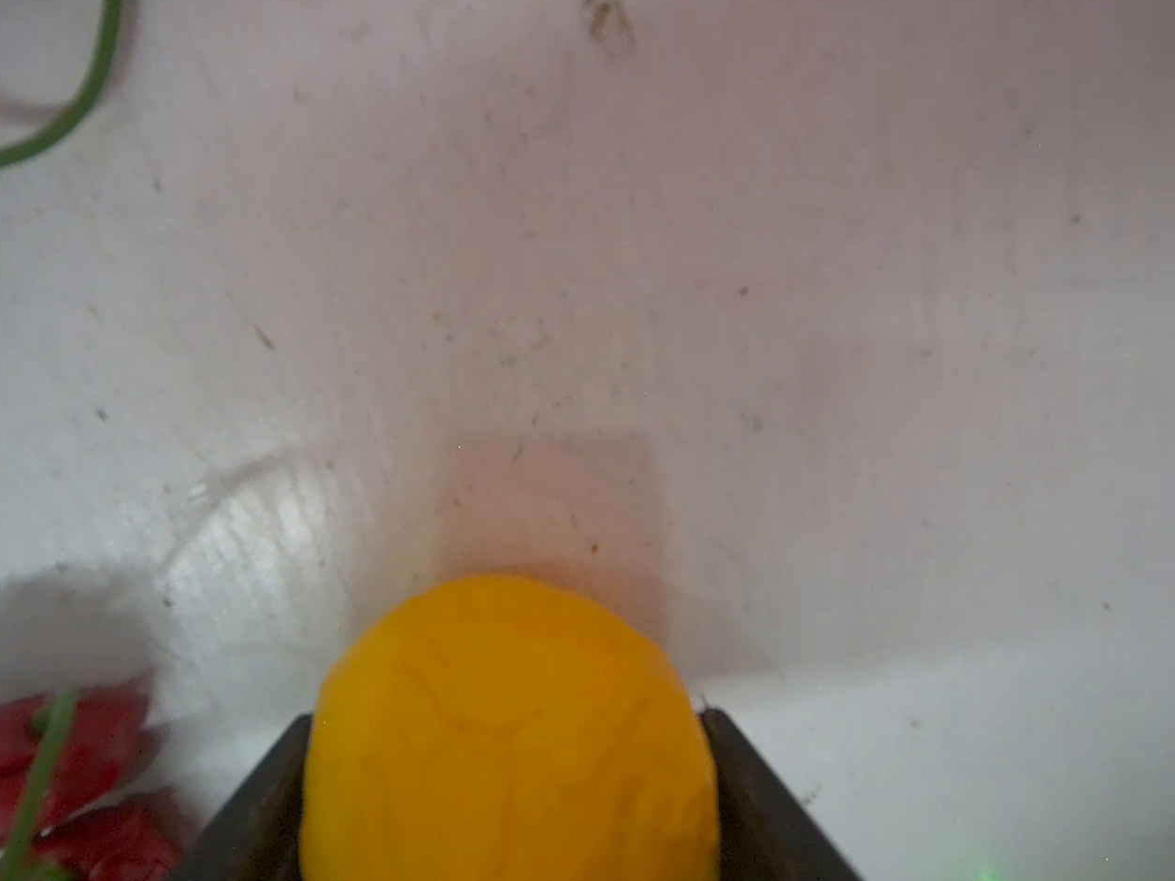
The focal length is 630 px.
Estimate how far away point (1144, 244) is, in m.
0.086
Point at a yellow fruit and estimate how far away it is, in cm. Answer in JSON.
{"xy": [506, 771], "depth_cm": 6.8}
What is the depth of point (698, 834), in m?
0.072
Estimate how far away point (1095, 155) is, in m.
0.082
